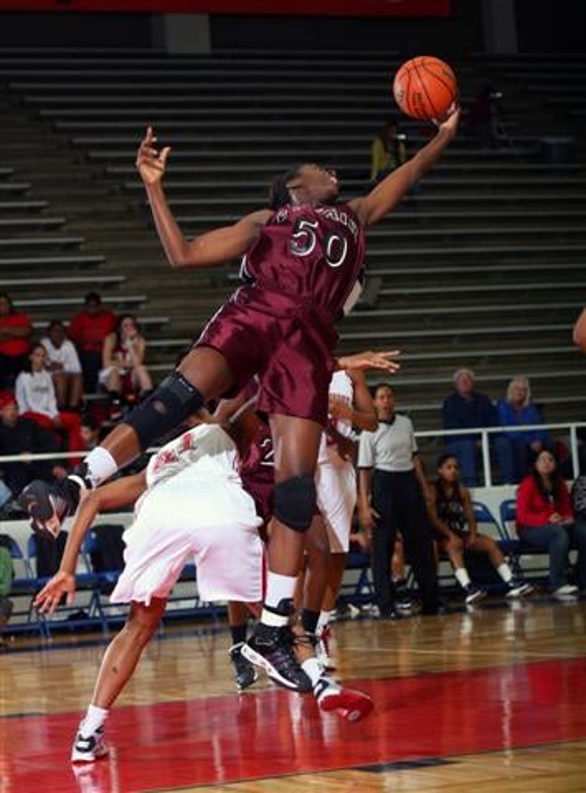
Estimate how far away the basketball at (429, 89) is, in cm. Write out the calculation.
Edge pixels: (425, 56), (425, 120)
Physical size ≈ 26.9 cm
Size in pixels = 120 - 56 = 64 px
Focal length ≈ 1720 px
Depth = focal length * physical size / size in pixels = 1720 * 26.9 / 64 = 722.9 cm
